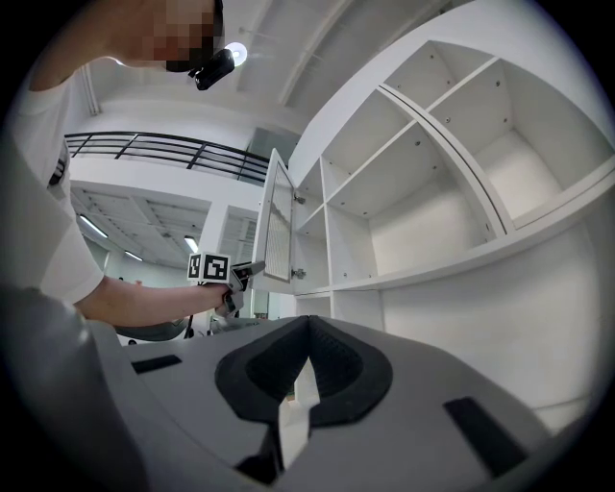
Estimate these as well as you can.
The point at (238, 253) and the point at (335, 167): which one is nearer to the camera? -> The point at (335, 167), I think.
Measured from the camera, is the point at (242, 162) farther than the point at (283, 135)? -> No
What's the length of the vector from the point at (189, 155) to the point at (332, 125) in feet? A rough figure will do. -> The distance is about 8 feet.
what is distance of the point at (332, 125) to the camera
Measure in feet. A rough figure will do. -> 4 feet or so.
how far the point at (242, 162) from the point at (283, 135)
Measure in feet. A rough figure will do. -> The distance is about 6 feet.
